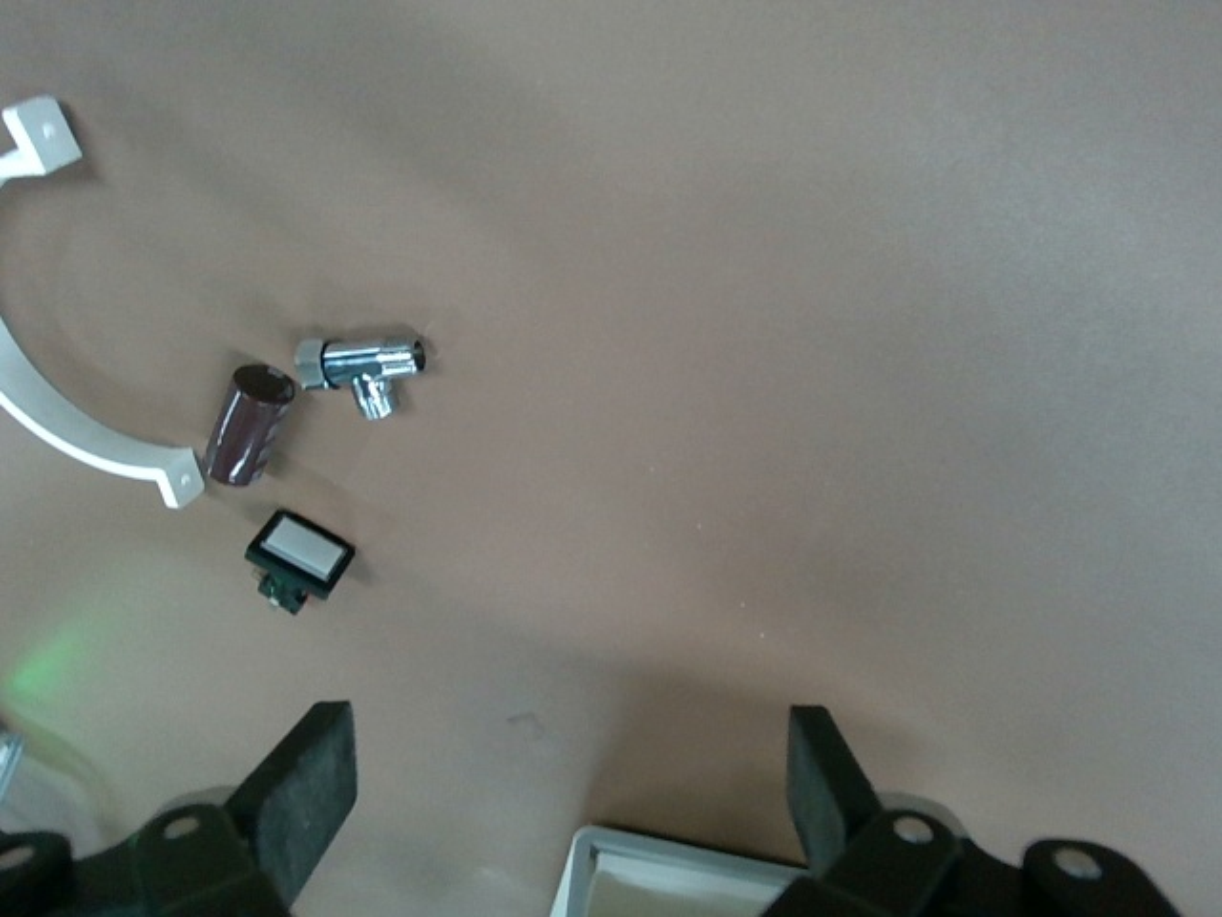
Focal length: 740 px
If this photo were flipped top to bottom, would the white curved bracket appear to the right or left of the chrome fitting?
left
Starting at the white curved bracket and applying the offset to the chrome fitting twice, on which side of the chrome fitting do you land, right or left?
right
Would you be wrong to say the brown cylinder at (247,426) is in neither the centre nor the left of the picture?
yes
